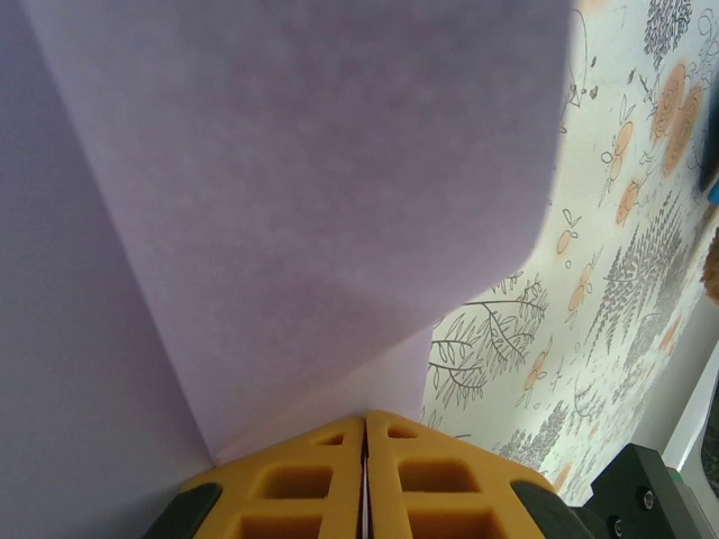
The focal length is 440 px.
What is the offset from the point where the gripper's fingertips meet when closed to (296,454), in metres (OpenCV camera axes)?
(-0.012, -0.004, -0.021)

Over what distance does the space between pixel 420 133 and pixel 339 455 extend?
0.06 meters

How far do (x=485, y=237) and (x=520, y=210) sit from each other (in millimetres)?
15

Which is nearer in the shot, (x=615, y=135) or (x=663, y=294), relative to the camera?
(x=615, y=135)

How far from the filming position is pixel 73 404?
50 millimetres

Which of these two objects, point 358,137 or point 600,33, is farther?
point 600,33

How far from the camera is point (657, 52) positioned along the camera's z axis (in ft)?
0.46

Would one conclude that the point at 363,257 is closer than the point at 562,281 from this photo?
Yes

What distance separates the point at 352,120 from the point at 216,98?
0.02 m

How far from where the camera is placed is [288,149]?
6.1cm

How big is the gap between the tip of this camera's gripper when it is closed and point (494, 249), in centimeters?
5.6

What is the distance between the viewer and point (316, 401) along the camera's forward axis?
0.08 metres

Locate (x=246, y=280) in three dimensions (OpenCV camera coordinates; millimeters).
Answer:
(-16, 2, 64)

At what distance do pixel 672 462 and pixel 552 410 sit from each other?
62.5 cm

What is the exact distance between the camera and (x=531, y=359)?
16.1cm

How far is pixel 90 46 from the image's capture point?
1.57 inches

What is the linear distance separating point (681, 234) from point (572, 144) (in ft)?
0.78

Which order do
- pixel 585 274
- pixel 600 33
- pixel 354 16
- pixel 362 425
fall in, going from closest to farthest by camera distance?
pixel 354 16 → pixel 362 425 → pixel 600 33 → pixel 585 274

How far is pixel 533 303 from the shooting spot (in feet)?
0.46

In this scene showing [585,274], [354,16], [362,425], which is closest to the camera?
[354,16]

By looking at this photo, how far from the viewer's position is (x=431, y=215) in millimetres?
88

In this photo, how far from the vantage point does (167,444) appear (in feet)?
0.20

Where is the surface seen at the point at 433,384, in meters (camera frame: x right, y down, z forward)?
(0.020, 0.029, 0.112)

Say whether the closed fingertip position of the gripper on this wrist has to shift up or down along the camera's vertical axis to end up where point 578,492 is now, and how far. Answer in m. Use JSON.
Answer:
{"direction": "down", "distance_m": 0.164}

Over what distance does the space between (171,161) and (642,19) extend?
0.14 metres

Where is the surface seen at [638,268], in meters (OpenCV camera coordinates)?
(0.152, 0.000, 0.235)

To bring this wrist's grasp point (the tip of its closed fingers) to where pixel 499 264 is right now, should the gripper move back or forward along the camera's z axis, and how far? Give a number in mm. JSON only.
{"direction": "forward", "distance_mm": 24}
